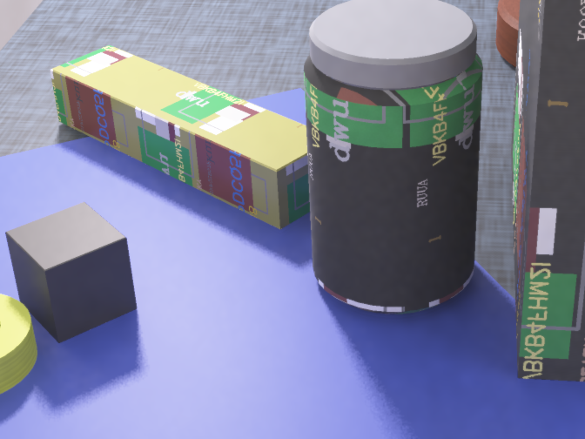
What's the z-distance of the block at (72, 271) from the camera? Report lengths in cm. 55.9 cm
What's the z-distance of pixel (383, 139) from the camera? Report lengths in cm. 52.0 cm
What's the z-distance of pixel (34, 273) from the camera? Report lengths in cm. 56.4 cm
